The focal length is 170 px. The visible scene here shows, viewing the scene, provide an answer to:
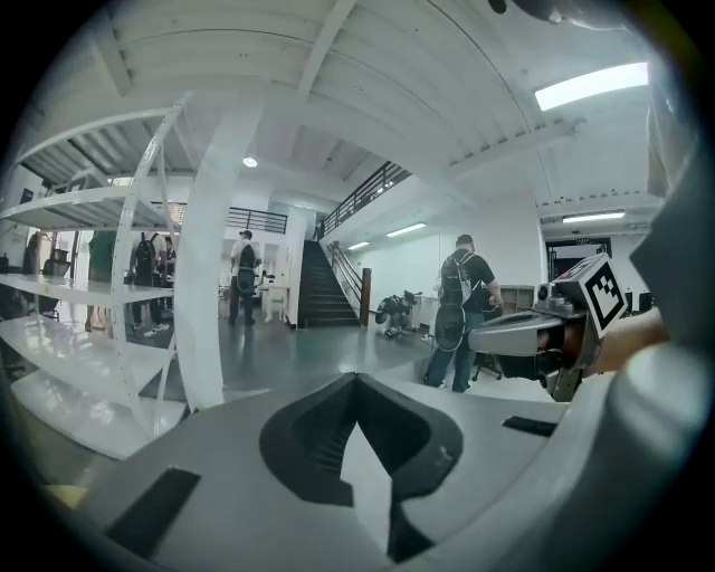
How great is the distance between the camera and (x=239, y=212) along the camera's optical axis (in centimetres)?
545.4

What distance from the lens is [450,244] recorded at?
3382 millimetres

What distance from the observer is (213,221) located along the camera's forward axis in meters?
0.823

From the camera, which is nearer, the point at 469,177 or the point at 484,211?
the point at 469,177

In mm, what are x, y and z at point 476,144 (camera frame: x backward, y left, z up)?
(-1427, -1420, 1697)

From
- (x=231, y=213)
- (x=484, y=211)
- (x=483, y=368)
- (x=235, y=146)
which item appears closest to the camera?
(x=235, y=146)

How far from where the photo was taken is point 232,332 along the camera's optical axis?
7.363 ft

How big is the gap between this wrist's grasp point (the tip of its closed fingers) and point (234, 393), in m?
1.505

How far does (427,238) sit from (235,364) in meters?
4.380

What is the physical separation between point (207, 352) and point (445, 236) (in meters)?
4.262

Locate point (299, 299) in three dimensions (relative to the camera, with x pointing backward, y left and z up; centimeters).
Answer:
(-305.2, 110.5, -28.6)

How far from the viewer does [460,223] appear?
3.125 metres

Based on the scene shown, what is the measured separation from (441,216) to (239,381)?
4.490 meters

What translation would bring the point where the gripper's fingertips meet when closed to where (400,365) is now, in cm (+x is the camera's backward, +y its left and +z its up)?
(-168.3, -47.0, -88.0)

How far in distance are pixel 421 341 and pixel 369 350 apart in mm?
1108

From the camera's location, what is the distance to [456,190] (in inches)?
85.46

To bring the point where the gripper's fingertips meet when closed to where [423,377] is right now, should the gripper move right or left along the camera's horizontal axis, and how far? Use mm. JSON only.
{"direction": "right", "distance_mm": 829}

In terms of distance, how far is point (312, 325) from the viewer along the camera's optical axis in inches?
128.90

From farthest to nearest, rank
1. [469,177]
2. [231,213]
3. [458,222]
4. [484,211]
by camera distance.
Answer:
[231,213] > [458,222] > [484,211] > [469,177]

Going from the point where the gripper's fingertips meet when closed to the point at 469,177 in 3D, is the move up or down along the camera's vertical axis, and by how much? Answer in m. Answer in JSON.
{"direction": "up", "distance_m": 1.575}

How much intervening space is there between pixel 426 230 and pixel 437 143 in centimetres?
253.2

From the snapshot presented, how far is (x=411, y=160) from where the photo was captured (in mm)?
1749

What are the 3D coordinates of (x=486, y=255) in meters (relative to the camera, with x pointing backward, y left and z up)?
(-2.686, -2.386, 0.553)

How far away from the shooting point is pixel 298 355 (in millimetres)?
1840

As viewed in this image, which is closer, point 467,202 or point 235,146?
point 235,146

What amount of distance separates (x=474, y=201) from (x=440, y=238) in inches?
48.53

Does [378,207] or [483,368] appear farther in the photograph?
[378,207]
